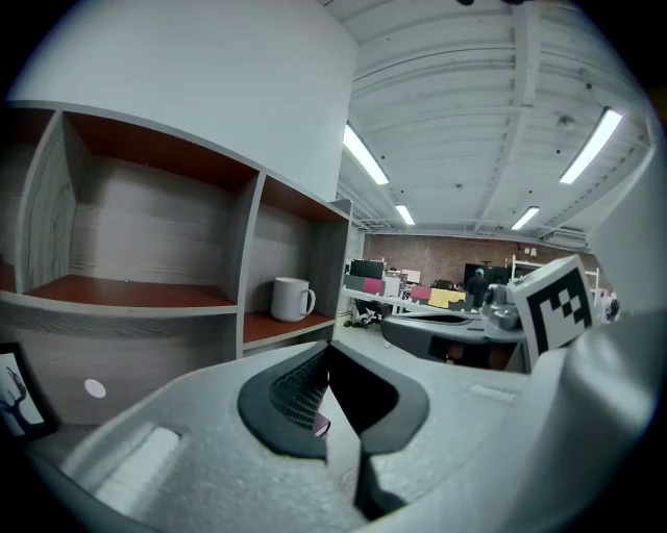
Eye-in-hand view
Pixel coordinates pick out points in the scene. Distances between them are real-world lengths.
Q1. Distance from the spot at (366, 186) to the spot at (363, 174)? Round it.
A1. ~0.4 metres

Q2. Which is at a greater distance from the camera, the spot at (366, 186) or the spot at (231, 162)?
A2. The spot at (366, 186)

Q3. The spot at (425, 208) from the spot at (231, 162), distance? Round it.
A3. ~4.2 metres

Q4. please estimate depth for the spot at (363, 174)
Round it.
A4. ~2.5 metres

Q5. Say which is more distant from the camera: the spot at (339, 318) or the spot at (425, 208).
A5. The spot at (425, 208)

